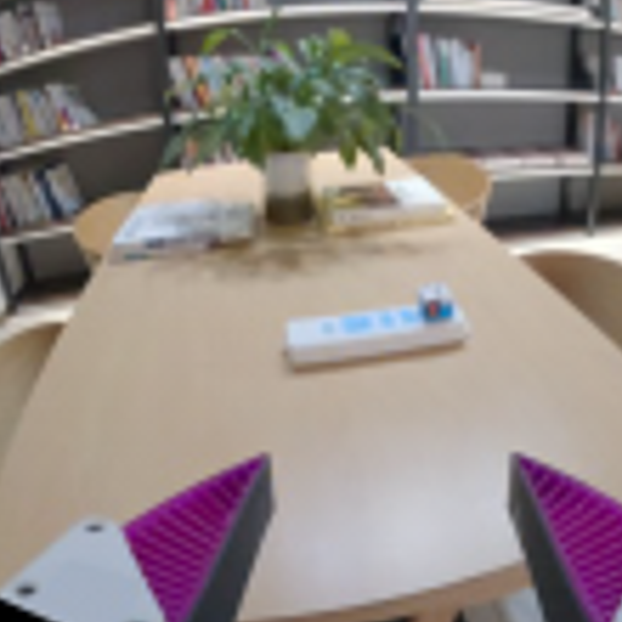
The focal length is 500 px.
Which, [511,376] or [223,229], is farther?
[223,229]

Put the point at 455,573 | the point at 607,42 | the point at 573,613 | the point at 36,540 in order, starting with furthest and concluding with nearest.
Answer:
1. the point at 607,42
2. the point at 36,540
3. the point at 455,573
4. the point at 573,613

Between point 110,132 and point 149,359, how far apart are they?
5.947ft

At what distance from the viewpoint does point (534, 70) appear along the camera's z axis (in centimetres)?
225.3

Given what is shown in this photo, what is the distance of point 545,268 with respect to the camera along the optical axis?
2.563ft

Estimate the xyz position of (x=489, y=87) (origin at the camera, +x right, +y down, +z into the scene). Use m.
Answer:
(0.842, -1.084, 2.116)

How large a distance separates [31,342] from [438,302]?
0.62m

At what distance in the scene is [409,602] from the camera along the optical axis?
0.31m

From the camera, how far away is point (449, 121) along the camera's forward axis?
238.6cm

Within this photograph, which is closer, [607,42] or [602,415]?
[602,415]

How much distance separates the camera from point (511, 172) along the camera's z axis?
2181mm

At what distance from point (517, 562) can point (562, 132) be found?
280.5cm

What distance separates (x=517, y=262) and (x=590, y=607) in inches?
26.82

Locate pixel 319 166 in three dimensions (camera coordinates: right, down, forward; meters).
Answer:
(0.016, -0.373, 1.251)

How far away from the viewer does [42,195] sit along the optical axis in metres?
2.15

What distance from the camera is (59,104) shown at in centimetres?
191.9

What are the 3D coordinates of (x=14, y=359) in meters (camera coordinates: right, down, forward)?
(-0.479, 0.085, 0.682)

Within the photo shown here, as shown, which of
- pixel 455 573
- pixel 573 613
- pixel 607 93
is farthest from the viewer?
pixel 607 93

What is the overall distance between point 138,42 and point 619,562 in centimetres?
250.9

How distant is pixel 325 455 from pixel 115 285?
0.49 m

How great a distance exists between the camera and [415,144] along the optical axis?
2184 millimetres

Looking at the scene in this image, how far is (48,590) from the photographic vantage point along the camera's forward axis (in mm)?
77

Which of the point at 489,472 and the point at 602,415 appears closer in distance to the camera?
the point at 489,472
